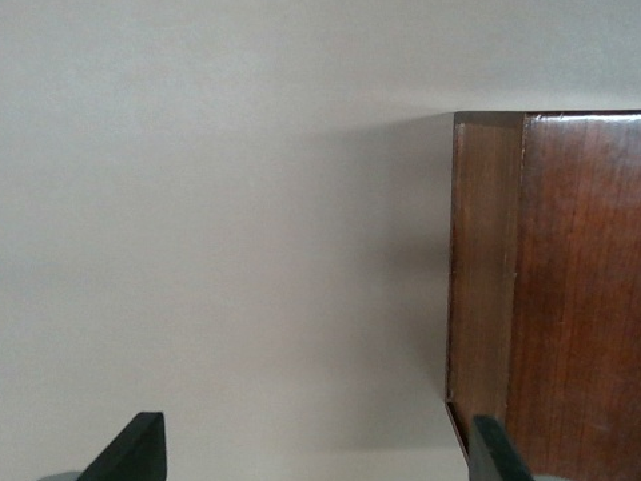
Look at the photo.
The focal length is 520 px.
The z-distance from the camera to the spot at column 140, row 179 is 57.7 cm.
From where the picture was taken, the spot at column 184, row 239 is about 59.1 cm away.
Measured from the camera, the spot at column 294, row 119 is 55.6 cm away.
